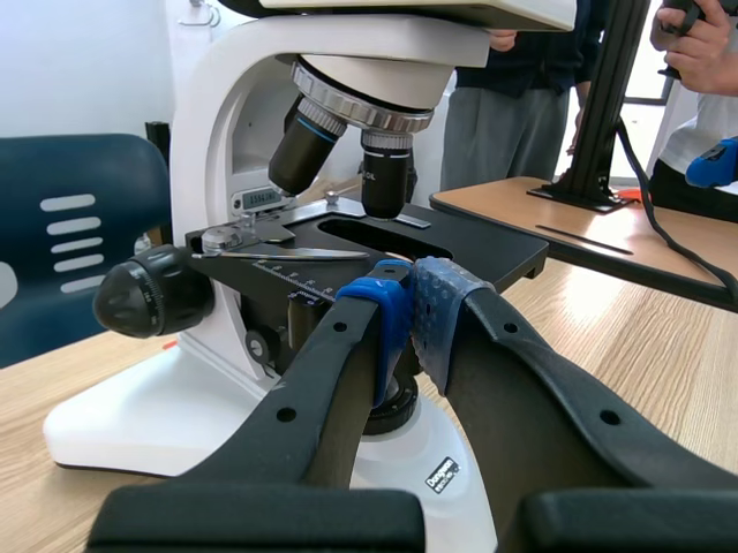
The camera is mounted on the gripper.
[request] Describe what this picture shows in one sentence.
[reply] A gripper with blue-padded fingertips is held closed in front of a white microscope with a black stage, with people standing in the background.
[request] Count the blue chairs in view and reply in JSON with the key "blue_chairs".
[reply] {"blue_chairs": 1}
[request] If I'm looking through this camera, how far away is the stage located at <461, 247>? Give it in centimeters. Answer in a sentence.
[reply] From the lens, the stage located at <461, 247> is about 23.0 cm away.
[request] Figure out the depth difference between point <656, 118> and the closer nosepiece located at <363, 104>
Give it in centimeters. Answer in a sentence.
[reply] Seen from the camera, point <656, 118> lies further off than the nosepiece located at <363, 104> by about 306.6 cm.
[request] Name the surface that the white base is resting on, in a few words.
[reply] A light wood-grain tabletop
[request] Seen from the camera, which is farther off, point <290, 168> or point <129, 401>? Answer in a sentence.
[reply] Of point <290, 168> and point <129, 401>, the more remote from the camera is point <129, 401>.
